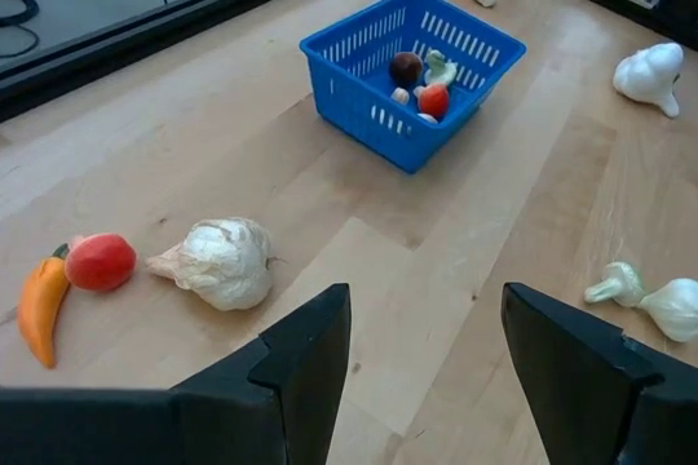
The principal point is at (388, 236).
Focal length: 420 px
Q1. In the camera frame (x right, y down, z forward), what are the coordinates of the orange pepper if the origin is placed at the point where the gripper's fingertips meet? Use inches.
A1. (-6.6, 0.5, 3.0)

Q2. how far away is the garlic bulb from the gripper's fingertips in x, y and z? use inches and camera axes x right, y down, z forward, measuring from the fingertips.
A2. (-3.3, -0.3, 3.0)

